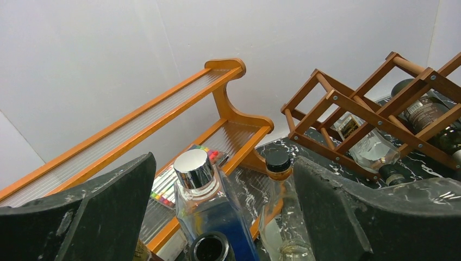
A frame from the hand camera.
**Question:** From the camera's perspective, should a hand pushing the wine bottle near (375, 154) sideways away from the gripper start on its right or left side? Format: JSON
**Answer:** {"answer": "left"}

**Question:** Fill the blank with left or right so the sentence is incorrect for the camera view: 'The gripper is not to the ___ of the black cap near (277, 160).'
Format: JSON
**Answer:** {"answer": "left"}

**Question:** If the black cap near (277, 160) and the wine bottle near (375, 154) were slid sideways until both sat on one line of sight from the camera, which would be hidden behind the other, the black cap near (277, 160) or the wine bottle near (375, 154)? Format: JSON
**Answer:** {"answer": "the wine bottle"}

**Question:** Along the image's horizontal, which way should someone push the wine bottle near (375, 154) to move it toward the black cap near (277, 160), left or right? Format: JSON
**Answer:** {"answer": "left"}

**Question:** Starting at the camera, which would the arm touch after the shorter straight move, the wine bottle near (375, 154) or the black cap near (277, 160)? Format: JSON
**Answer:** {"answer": "the black cap"}

